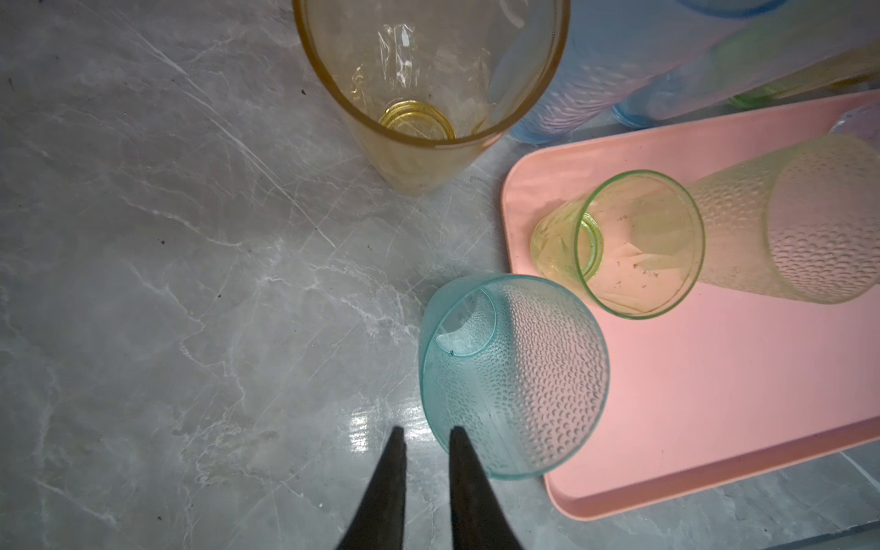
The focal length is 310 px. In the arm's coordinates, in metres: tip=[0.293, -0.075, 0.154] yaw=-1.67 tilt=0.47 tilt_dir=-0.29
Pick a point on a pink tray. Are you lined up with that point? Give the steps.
Pink tray: pixel (747, 376)
Where the gripper would land: (413, 338)
Error right in the picture ≈ 0.280 m
Error up in the picture ≈ -0.036 m
Picture right, in the arm's axes = (cos(yaw), sin(yaw)) = (cos(-1.67), sin(-1.67)) = (-0.099, -0.995)
Picture up, in the arm's axes = (-sin(yaw), cos(yaw)) = (0.995, -0.099)
Move = error right × picture right + error up × picture up = 0.280 × (-0.099, -0.995) + (-0.036) × (0.995, -0.099) = (-0.064, -0.275) m
New position = tip + move = (0.293, -0.075) + (-0.064, -0.275) = (0.229, -0.350) m
Distance to move = √((-0.064)² + (-0.275)²) = 0.282 m
Lined up (within 0.02 m)? 0.282 ≥ 0.02, so no
